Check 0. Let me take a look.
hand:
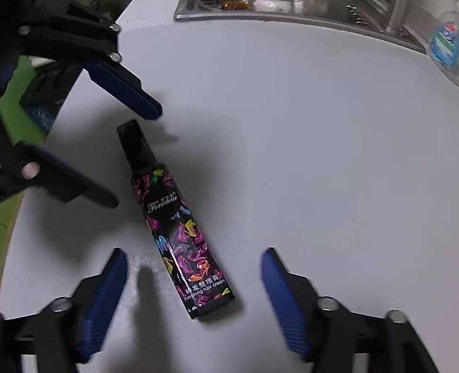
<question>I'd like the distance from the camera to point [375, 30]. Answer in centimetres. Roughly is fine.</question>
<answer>28</answer>
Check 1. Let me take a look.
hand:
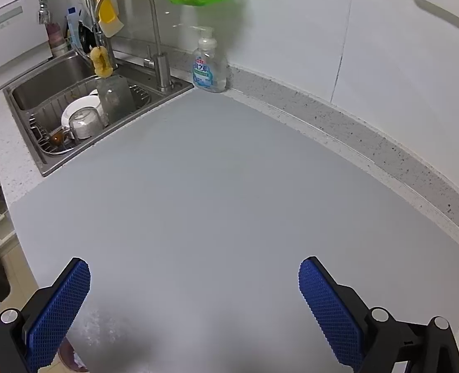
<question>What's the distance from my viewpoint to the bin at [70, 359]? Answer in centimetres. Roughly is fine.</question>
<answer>67</answer>
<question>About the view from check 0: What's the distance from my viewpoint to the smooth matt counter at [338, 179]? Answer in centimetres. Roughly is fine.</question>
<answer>16</answer>
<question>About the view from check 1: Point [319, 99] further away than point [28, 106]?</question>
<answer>No</answer>
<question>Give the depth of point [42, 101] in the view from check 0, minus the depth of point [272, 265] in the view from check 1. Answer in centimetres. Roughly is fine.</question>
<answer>61</answer>
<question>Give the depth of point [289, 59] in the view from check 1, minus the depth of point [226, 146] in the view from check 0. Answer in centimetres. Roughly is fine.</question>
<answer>27</answer>
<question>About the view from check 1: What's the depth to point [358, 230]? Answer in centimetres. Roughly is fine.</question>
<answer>33</answer>
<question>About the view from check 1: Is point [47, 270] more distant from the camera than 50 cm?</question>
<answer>No</answer>
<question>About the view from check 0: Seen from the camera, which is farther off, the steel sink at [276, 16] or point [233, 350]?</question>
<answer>steel sink at [276, 16]</answer>
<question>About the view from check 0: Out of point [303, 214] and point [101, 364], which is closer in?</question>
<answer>point [101, 364]</answer>
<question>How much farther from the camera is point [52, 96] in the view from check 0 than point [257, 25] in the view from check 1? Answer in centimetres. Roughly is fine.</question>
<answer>49</answer>
